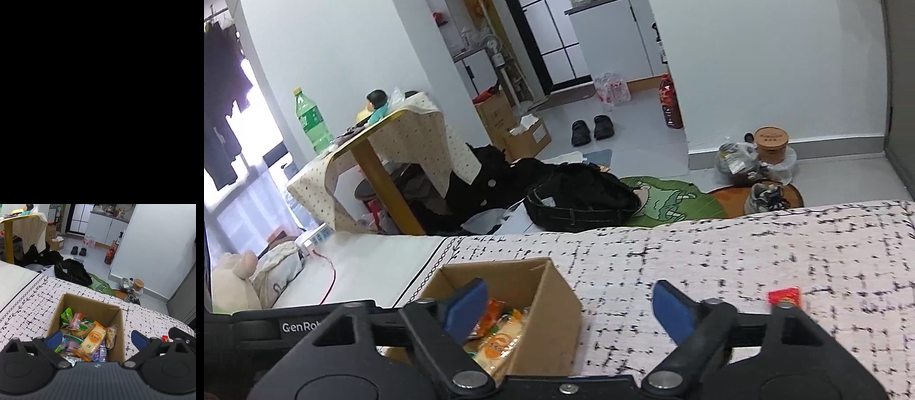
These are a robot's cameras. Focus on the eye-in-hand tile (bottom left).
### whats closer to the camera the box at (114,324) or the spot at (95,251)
The box at (114,324) sits closer.

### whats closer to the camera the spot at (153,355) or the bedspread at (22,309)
The spot at (153,355) sits closer.

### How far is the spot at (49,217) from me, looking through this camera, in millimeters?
It's 1871 mm away.

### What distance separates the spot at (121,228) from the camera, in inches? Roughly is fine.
Depth: 76 in.

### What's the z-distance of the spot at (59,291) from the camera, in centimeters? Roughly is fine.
41 cm, roughly.

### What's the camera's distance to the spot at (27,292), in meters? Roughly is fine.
The camera is 0.37 m from the spot at (27,292).

